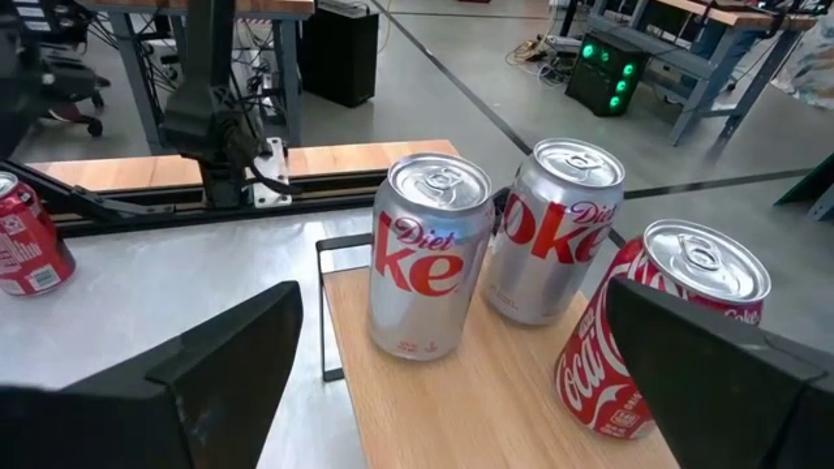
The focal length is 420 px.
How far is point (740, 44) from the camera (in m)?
2.832
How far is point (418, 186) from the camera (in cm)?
21.1
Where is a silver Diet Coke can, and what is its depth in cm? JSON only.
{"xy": [430, 254], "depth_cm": 20.9}
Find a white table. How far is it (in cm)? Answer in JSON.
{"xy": [171, 282], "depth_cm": 49.3}
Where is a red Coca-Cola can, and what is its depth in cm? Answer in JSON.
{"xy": [597, 369], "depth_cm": 22.4}
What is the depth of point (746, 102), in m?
3.262
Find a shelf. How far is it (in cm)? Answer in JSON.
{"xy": [507, 404], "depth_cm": 26.1}
